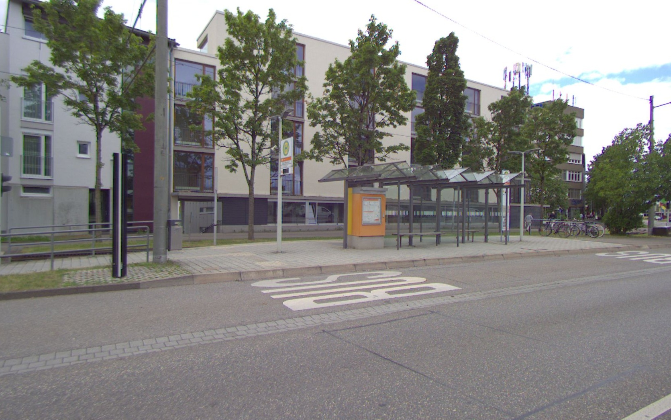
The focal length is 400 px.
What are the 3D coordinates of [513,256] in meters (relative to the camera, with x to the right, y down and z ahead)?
(5.79, 1.45, 13.19)

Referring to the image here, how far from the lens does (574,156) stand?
7893 centimetres

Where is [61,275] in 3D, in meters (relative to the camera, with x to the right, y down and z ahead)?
(-5.28, 1.20, 7.39)

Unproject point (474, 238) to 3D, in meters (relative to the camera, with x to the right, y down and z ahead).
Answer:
(5.97, 1.18, 17.30)

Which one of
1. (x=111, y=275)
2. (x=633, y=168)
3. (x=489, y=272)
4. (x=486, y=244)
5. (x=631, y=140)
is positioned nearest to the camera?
(x=111, y=275)

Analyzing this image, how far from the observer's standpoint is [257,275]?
8507 millimetres

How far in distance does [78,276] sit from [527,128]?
33.6 meters

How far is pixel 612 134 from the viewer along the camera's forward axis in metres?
25.6

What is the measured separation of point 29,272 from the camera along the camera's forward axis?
25.3 feet

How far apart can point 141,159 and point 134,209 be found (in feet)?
9.15

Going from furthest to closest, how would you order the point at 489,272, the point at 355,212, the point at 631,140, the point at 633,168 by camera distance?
the point at 631,140
the point at 633,168
the point at 355,212
the point at 489,272

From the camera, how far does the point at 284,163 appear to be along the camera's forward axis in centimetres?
1142

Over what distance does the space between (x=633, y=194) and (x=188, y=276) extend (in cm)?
2558

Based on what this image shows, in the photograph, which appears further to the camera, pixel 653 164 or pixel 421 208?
pixel 653 164

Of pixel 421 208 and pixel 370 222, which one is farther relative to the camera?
pixel 421 208

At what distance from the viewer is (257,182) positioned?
26.6 metres

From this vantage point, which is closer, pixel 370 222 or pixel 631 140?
pixel 370 222

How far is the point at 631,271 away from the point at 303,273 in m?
8.84

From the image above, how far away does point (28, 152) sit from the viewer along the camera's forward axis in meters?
18.9

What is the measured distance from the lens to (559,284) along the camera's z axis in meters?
8.67

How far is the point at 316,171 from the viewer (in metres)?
29.1

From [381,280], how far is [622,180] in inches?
879

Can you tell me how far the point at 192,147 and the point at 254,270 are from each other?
17.9 metres
